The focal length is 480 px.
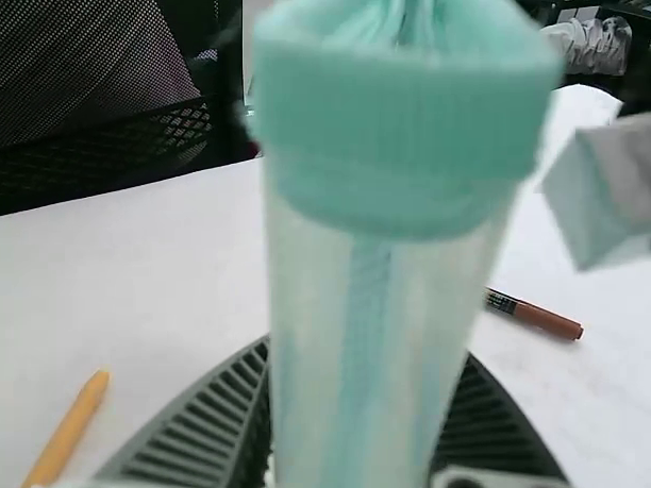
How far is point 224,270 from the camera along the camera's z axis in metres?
0.359

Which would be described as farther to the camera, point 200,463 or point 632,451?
point 632,451

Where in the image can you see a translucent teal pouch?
(396, 191)

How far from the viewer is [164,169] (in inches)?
29.63

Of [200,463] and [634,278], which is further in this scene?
[634,278]

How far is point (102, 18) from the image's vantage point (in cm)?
59.1

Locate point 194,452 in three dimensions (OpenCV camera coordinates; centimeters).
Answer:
(-2.2, 3.5, 8.2)

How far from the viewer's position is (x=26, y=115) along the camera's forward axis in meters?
0.608

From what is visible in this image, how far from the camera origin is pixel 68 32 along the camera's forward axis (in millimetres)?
575

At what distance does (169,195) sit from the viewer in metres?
0.444

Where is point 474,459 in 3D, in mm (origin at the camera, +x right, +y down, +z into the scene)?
(25, 36, 80)

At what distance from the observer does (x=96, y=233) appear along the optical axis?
1.301ft

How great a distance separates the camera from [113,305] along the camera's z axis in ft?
1.076

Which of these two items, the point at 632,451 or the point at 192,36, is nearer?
the point at 632,451

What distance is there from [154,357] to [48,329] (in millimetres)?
79

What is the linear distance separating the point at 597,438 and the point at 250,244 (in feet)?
0.863

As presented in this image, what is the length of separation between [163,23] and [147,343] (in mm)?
511

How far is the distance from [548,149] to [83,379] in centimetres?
51.1
